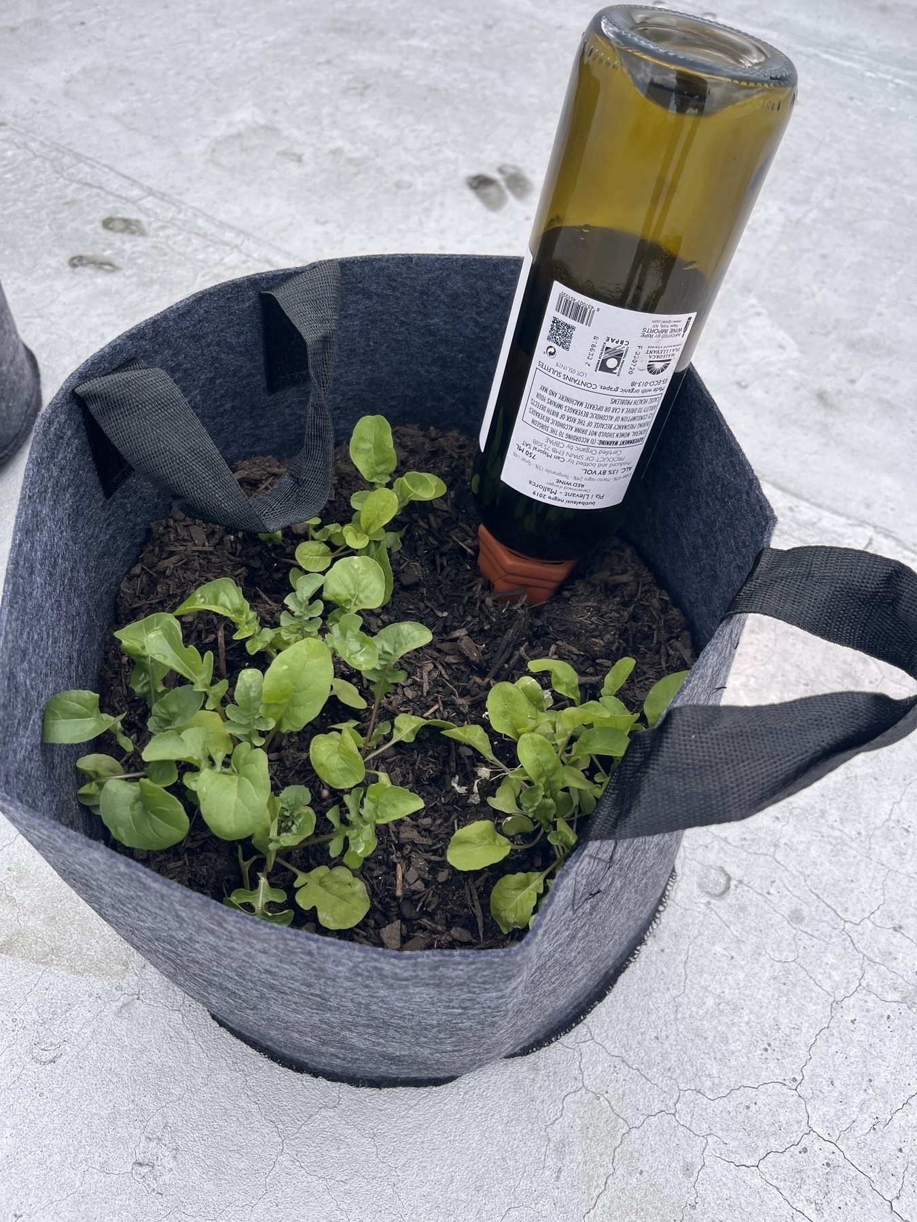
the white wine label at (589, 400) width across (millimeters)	58
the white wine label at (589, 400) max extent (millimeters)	93
